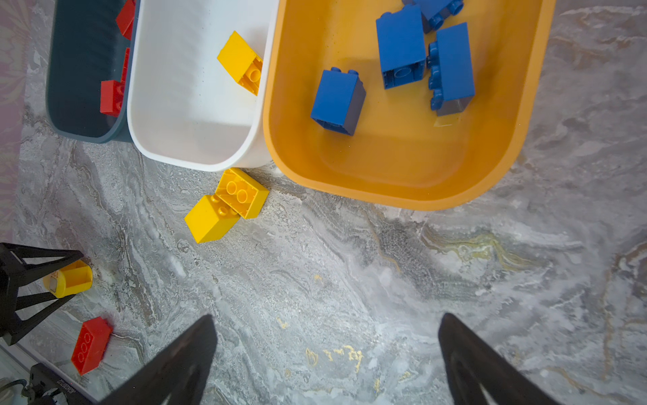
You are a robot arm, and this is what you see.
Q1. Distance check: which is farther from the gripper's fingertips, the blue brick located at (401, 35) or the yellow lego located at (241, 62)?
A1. the yellow lego

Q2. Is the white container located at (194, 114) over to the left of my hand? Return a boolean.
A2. true

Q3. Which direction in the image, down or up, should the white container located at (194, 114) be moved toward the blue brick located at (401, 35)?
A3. up

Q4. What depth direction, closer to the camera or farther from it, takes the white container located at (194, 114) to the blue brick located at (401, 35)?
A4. closer

